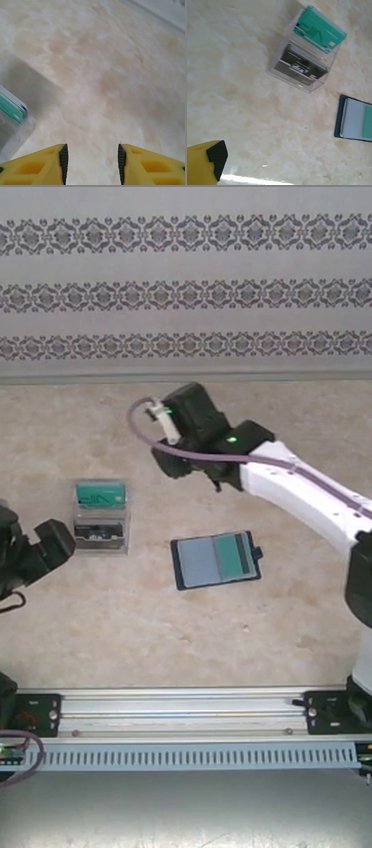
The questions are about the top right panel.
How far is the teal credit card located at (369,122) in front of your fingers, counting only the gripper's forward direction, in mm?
263mm
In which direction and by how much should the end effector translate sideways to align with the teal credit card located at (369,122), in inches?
right: 7.3in
